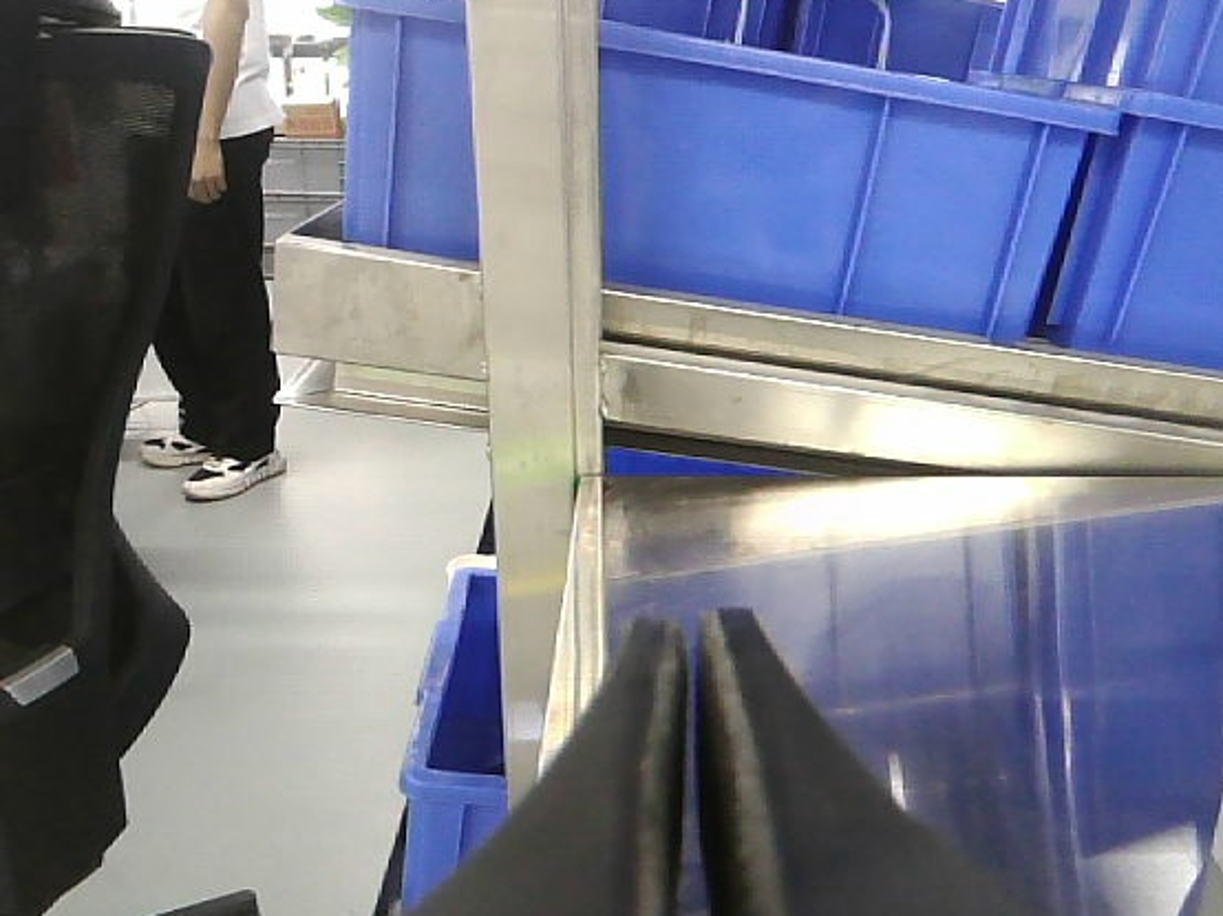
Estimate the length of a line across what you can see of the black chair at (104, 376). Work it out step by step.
Physical span ≈ 66.2 cm
Opposite edges: (104, 1), (104, 850)
Span in pixels = 850 − 1 = 849 px
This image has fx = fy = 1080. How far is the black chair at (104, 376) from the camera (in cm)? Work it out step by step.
Distance = focal length × physical span / span in pixels = 1080 × 66.2 / 849 = 84.2 cm
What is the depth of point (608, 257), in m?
0.682
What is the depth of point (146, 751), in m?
1.603
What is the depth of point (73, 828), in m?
0.850
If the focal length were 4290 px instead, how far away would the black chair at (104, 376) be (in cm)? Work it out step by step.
Distance = focal length × physical span / span in pixels = 4290 × 66.2 / 849 = 334.5 cm
